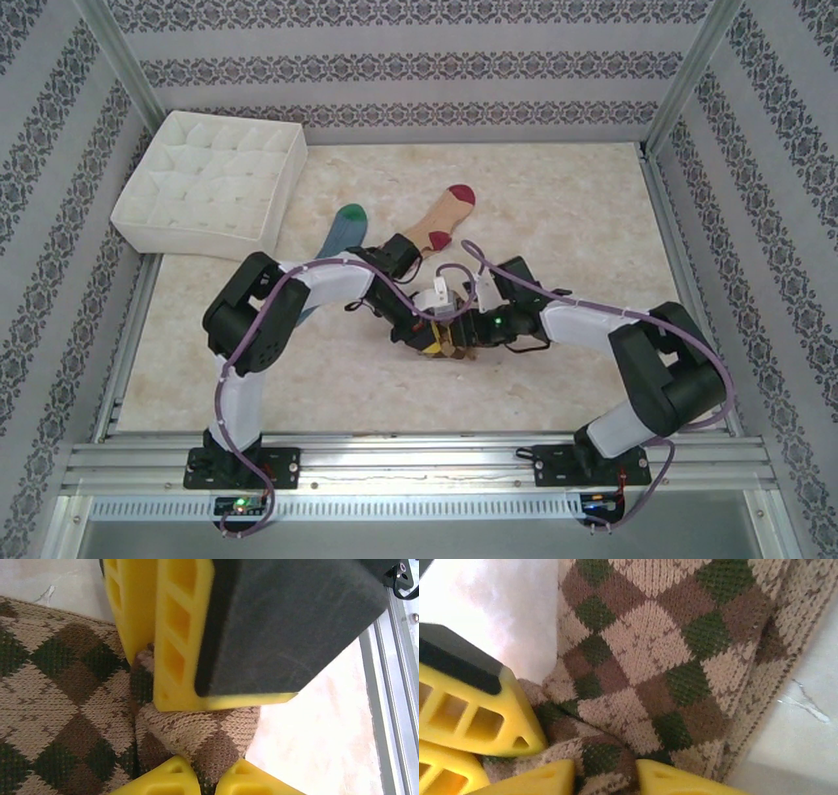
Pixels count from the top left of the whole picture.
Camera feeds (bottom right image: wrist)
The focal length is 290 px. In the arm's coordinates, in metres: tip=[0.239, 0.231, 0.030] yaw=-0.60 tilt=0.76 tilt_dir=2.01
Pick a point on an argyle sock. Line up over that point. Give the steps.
Argyle sock: at (677, 617)
Where the gripper would land: (605, 773)
Gap right in the picture ≈ 0.019 m
Gap up in the picture ≈ 0.050 m
Picture right, in the arm's axes = (cos(yaw), sin(yaw)) = (cos(-0.60), sin(-0.60)) = (0.825, -0.565)
Picture up, in the arm's axes = (-sin(yaw), cos(yaw)) = (0.565, 0.825)
Move = gap right × picture right + gap up × picture up = 0.019 × (0.825, -0.565) + 0.050 × (0.565, 0.825) = (0.044, 0.031) m
Target = tip + move = (0.239, 0.231) + (0.044, 0.031) = (0.283, 0.262) m
Length of the move = √(0.044² + 0.031²) = 0.054 m
Lined up to begin with (within 0.02 m)? 0.054 ≥ 0.02, so no
